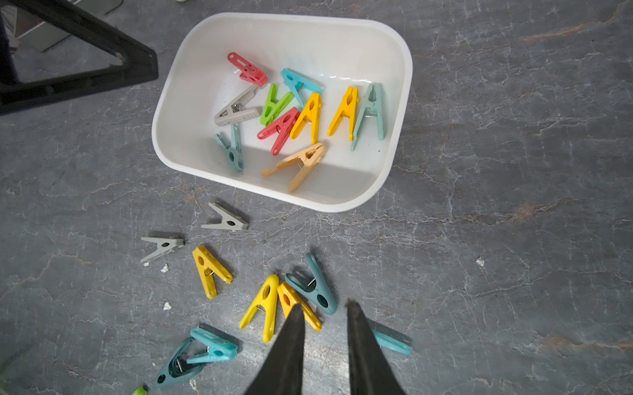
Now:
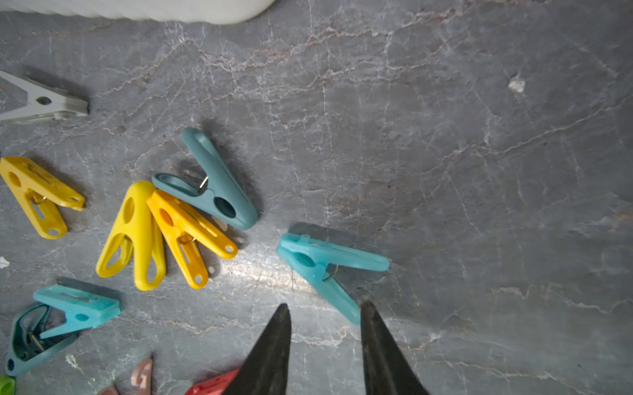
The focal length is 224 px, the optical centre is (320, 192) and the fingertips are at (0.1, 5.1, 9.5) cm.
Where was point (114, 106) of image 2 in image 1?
[262, 228]
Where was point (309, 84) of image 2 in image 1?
[372, 240]
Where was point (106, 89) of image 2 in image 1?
[260, 219]
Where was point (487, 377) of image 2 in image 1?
out of view
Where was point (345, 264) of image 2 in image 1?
[385, 346]
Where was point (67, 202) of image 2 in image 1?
[226, 279]
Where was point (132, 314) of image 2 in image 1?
[244, 356]
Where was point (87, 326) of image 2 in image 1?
[220, 360]
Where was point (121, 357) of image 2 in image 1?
[228, 387]
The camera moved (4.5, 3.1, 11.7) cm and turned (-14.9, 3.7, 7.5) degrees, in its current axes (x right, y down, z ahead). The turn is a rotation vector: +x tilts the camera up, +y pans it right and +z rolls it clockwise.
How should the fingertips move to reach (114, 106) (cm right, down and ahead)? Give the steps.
Match in image 1: (262, 228)
Lens distortion: small
Corrected for the turn = (262, 228) rotated by (14.9, -3.7, -7.5) degrees = (248, 178)
Shift in x = 248 - 114 = 134 px
Pixels from centre = 248 - 320 = -72 px
Depth = (focal length * move right - pixels from centre * move ahead) / shift = (224 * 4.5 - (-72) * 11.7) / 134 = (1008 - (-842.4)) / 134 = 1850.4 / 134 = 13.8 cm
Right of the camera: about -12.8 cm
Down from the camera: about -4.9 cm
From the fingertips = (right, down, depth) - fingertips = (-12.8, -4.9, 13.8) - (0.1, 5.1, 9.5) = (-12.9, -10.0, 4.3) cm
Between the fingers? no
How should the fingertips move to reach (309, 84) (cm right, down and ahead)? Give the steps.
Match in image 1: (372, 240)
Lens distortion: small, but non-square pixels can throw off triangulation
Depth: about 11.6 cm
Right of the camera: about -0.6 cm
Down from the camera: about -5.2 cm
From the fingertips = (right, down, depth) - fingertips = (-0.6, -5.2, 11.6) - (0.1, 5.1, 9.5) = (-0.7, -10.3, 2.1) cm
Between the fingers? no
